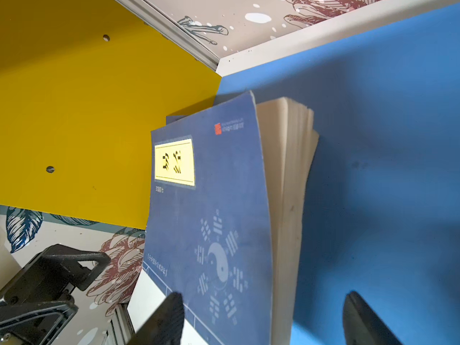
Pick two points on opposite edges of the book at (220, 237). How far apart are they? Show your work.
Physical span ≈ 14.0 cm
Edge pixels: (206, 342), (240, 95)
Apparent span = √((240 − 206)² + (342 − 95)²) = 249 px
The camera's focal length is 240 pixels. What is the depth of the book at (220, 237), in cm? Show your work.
Distance = focal length × physical span ÷ apparent span = 240 × 14.0 ÷ 249 = 13.5 cm
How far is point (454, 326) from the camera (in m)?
0.096
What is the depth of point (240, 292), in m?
0.128
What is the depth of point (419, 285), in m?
0.108
